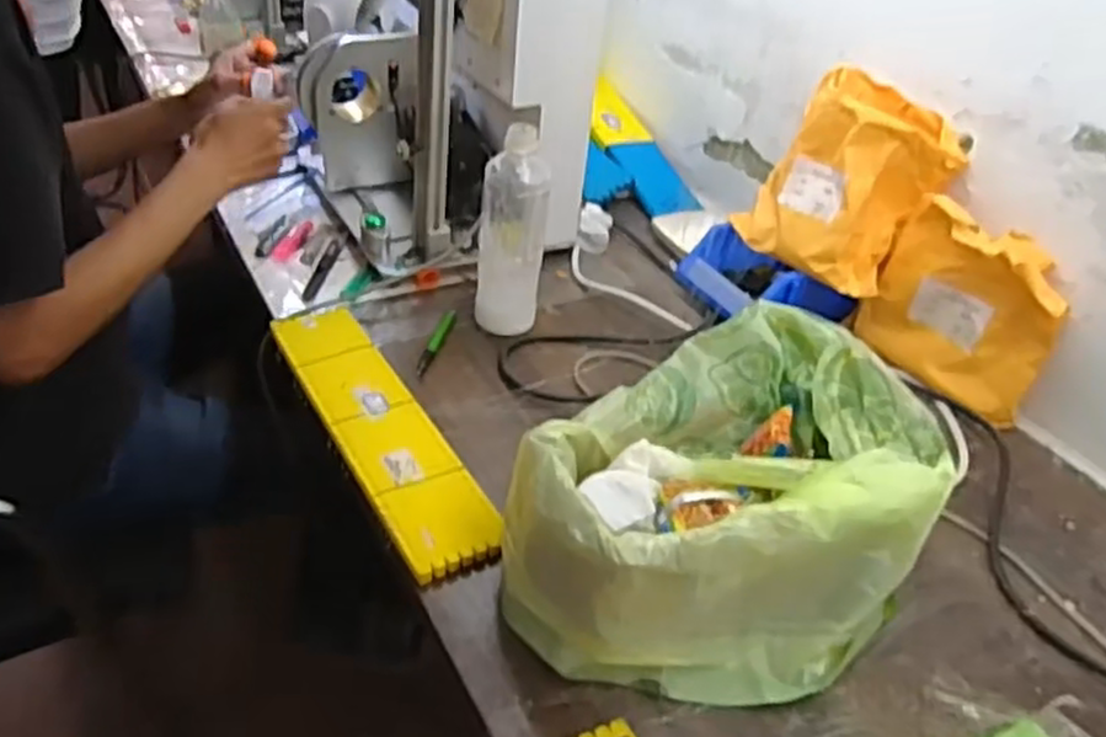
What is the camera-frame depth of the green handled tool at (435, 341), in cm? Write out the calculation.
Opposite edges: (456, 311), (417, 376)
Real size across the line of sight ~ 7.5 cm
Apparent size = sqrt((456 - 417)**2 + (376 - 311)**2) = 76 px
Focal length ~ 880 px
Distance from the camera = focal length * real size / apparent size = 880 * 7.5 / 76 = 86.8 cm
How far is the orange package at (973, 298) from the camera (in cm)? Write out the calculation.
Opposite edges: (885, 260), (1053, 352)
Real size across the line of sight ~ 17.9 cm
Apparent size = sqrt((1053 - 885)**2 + (352 - 260)**2) = 192 px
Distance from the camera = focal length * real size / apparent size = 880 * 17.9 / 192 = 82.0 cm
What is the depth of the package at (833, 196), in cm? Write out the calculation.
Opposite edges: (910, 98), (797, 270)
Real size across the line of sight ~ 20.5 cm
Apparent size = sqrt((910 - 797)**2 + (270 - 98)**2) = 206 px
Distance from the camera = focal length * real size / apparent size = 880 * 20.5 / 206 = 87.6 cm
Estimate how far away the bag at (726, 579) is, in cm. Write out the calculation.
Opposite edges: (510, 479), (962, 479)
Real size across the line of sight ~ 32.2 cm
Apparent size = 962 - 510 = 452 px
Distance from the camera = focal length * real size / apparent size = 880 * 32.2 / 452 = 62.7 cm
